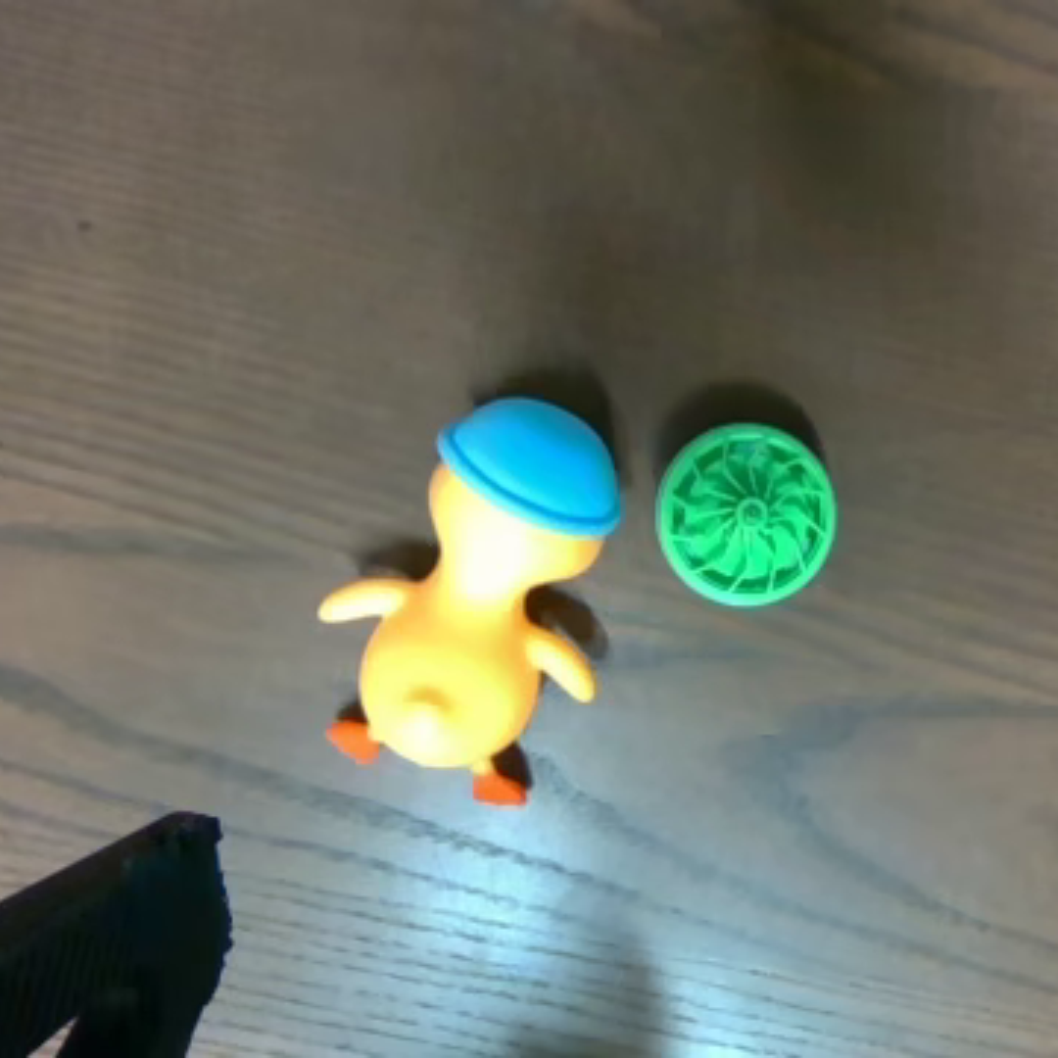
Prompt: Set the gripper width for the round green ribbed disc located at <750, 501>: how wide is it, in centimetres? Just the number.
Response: 5.1

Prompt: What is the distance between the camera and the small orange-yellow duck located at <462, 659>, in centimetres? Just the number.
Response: 25.4

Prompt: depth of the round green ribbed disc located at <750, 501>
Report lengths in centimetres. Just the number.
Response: 27.0

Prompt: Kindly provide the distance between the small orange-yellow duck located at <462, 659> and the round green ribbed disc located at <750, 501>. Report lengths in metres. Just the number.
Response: 0.090

